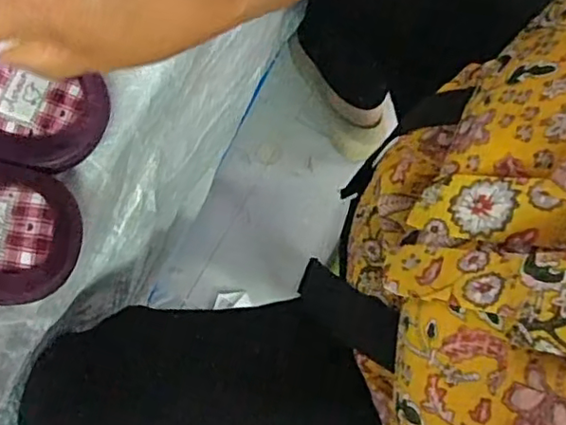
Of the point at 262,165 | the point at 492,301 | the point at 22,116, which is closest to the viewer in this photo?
the point at 492,301

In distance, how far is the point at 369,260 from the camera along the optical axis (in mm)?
374

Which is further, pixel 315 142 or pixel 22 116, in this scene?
pixel 315 142

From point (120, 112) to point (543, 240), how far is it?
23.1cm

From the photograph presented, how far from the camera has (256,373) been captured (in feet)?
1.501

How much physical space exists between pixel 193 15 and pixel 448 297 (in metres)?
0.159

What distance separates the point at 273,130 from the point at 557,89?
2.192 ft

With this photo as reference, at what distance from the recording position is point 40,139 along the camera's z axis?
0.315m

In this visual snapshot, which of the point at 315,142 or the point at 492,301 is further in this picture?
the point at 315,142

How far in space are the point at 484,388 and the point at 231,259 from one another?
2.134 ft

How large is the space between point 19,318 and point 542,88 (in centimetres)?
28.8

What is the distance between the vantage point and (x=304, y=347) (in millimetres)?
479

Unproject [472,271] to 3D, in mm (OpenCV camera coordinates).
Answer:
(76, 24, 264)

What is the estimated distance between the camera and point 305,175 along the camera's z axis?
0.925 metres

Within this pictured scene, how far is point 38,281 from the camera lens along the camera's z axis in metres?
0.298

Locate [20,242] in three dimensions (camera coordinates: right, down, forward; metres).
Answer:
(-0.138, 0.016, 0.299)

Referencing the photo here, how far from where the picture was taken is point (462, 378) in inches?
9.83

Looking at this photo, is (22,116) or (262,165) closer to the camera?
(22,116)

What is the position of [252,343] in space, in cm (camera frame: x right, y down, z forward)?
(-2.6, 10.1, 46.9)

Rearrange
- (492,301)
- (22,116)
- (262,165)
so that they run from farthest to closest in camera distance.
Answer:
1. (262,165)
2. (22,116)
3. (492,301)

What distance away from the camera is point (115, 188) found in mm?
369

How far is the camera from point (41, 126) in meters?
0.319

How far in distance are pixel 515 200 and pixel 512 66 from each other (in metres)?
0.072
